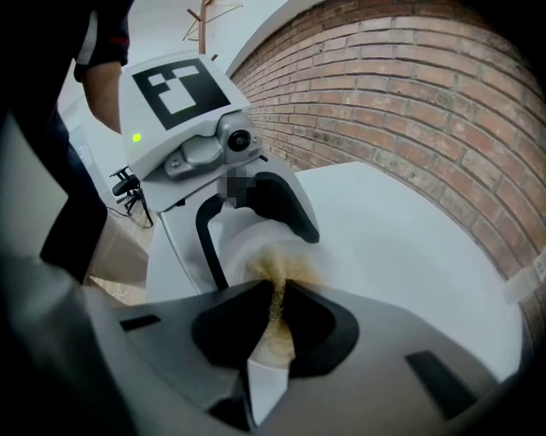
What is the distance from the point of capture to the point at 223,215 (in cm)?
19.4

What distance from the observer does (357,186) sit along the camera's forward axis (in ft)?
0.90

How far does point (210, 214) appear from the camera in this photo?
0.11 m

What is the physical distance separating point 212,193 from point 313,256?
5.11 inches

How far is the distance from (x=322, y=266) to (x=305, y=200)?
0.08m

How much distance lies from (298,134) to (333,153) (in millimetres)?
263

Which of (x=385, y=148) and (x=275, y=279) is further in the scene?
(x=385, y=148)

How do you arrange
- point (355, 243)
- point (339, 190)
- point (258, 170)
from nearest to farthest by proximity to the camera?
point (258, 170)
point (355, 243)
point (339, 190)

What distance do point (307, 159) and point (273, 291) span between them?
694mm

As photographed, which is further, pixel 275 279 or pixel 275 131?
pixel 275 131

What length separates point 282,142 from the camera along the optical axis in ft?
2.58

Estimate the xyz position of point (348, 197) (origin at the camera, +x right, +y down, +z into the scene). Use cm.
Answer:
(14.8, -4.1, 24.3)

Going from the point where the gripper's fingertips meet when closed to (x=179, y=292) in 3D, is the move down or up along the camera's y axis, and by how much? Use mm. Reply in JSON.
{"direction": "down", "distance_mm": 39}

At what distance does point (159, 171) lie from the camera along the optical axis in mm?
85

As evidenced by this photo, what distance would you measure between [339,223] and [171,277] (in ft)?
0.83

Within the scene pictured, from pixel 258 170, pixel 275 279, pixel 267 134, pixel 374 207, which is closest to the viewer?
pixel 275 279

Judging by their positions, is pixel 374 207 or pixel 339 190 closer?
pixel 374 207

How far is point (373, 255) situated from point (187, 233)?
21.2cm

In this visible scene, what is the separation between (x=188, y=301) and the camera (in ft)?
0.14

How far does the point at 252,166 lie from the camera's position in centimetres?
12.4

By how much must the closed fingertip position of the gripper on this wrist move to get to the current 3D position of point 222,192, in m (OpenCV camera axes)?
(-0.042, -0.075, 0.003)

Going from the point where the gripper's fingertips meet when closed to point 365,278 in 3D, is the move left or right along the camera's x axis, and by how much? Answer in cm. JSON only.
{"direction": "right", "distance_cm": 10.9}

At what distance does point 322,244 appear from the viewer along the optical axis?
0.532 feet

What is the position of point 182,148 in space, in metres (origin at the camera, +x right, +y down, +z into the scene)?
(-0.078, -0.057, 0.085)

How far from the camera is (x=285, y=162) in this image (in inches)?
33.24

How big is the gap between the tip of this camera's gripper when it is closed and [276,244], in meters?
0.05

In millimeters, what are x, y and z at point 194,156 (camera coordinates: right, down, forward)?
(-68, -50, 89)
